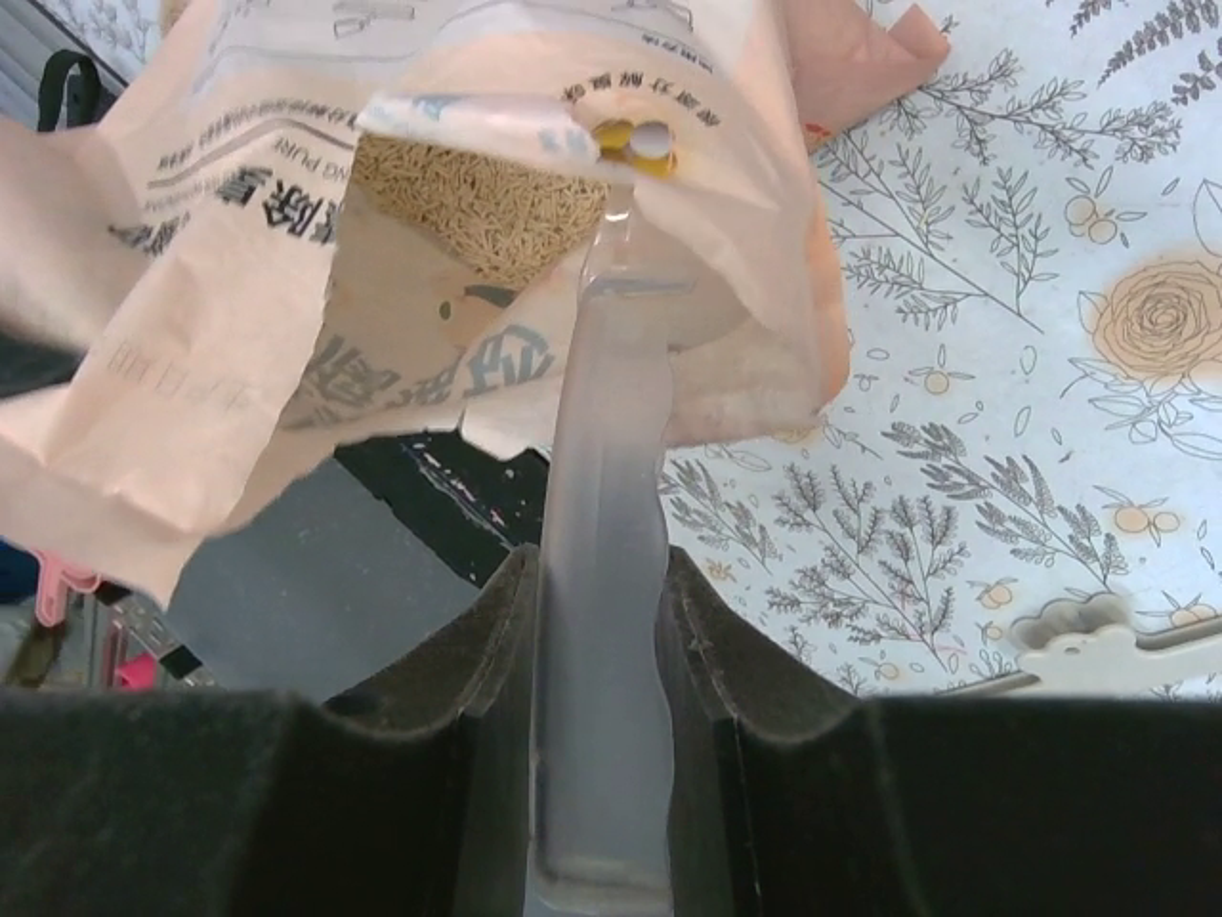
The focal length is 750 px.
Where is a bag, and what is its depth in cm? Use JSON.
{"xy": [252, 344], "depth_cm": 15.9}
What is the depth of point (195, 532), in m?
0.147
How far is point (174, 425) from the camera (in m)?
0.153
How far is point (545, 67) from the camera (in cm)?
15.9
